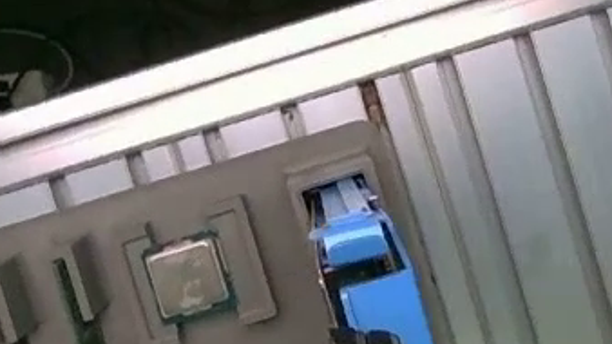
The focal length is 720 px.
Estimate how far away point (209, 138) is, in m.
0.353
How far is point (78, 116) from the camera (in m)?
0.350
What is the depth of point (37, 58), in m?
1.190
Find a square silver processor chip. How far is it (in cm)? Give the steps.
Pixel: (185, 272)
Opposite edges: (177, 242), (198, 312)
Span in the image = √((198 − 177)² + (312 − 242)²) = 73 px
True span ≈ 3.4 cm
Distance from the camera = focal length × true span ÷ span in the image = 720 × 3.4 ÷ 73 = 33.5 cm
